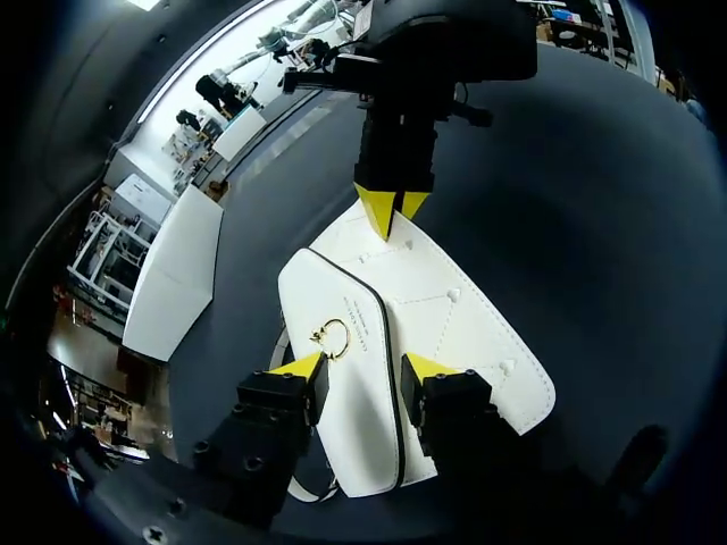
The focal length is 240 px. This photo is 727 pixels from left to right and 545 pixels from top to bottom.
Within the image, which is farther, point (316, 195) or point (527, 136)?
point (316, 195)

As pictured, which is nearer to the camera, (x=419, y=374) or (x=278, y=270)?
(x=419, y=374)

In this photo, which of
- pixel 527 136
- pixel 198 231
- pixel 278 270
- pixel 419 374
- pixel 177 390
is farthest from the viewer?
pixel 198 231

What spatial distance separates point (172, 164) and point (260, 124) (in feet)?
13.735

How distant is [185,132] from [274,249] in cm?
503.7

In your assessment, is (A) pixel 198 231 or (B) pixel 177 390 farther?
(A) pixel 198 231

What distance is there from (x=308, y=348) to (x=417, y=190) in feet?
0.456

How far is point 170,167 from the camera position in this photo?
11.061ft

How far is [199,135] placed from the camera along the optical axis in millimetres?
3306

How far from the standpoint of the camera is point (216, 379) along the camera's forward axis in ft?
0.965

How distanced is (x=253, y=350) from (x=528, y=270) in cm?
31.2

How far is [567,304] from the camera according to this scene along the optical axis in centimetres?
12.7

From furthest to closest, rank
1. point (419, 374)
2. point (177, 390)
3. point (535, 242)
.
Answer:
point (177, 390)
point (535, 242)
point (419, 374)

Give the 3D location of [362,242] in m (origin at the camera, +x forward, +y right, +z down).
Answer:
(0.187, 0.000, -0.022)

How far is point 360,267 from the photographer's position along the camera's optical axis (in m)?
0.180

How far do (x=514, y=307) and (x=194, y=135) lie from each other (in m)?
5.300

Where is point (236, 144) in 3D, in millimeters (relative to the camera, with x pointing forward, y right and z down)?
(1110, -727, -726)

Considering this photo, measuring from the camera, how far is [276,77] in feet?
10.606

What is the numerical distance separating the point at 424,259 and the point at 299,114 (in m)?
1.033

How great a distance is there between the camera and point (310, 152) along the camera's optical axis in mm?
475

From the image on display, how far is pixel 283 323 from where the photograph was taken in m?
0.267

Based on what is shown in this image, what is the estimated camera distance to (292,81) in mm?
96

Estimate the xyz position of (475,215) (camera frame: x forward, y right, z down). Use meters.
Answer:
(0.202, 0.104, -0.052)
